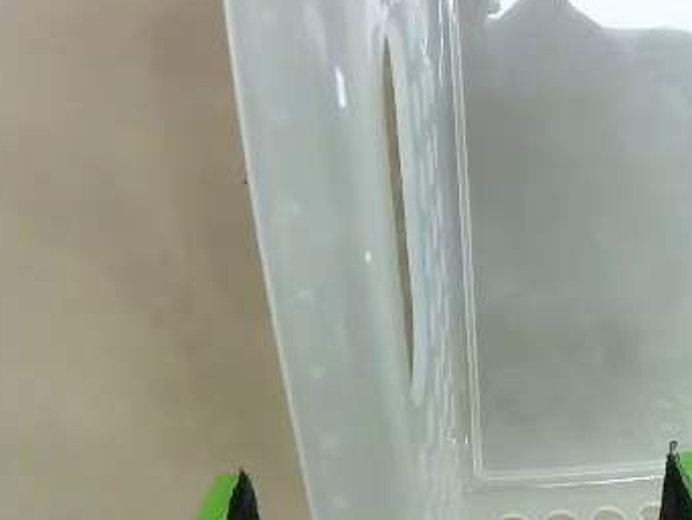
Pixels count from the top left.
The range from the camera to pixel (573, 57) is 0.139 m.
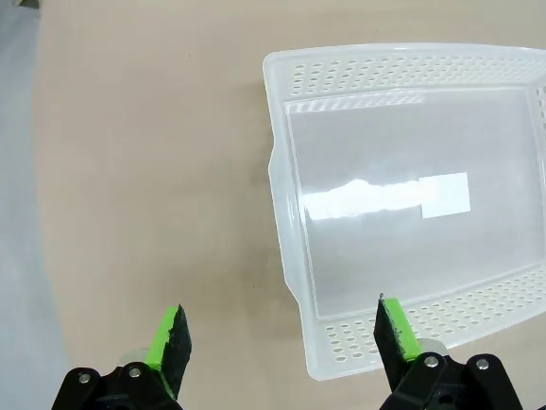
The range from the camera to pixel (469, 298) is 0.263 m.
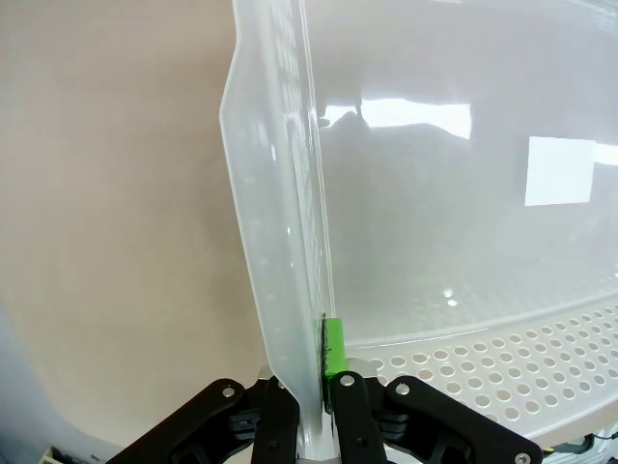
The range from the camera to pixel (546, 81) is 0.138 m.
